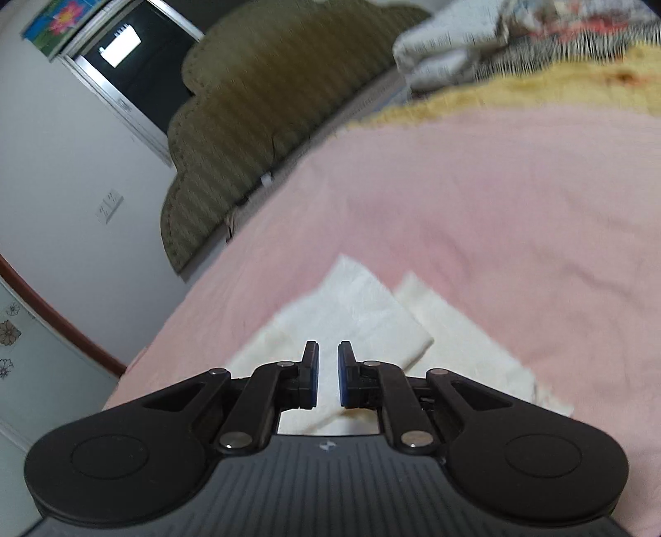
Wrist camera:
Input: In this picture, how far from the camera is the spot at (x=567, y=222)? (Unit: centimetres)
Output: Roughly 15.0cm.
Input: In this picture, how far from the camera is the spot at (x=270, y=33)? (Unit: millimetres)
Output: 1153mm from the camera.
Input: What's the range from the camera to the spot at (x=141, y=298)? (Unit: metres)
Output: 1.482m or so.
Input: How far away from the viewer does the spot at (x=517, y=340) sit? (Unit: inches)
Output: It's roughly 5.5in from the lens.
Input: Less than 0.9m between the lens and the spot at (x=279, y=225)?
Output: Yes
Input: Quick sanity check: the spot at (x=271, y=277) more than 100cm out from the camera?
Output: No
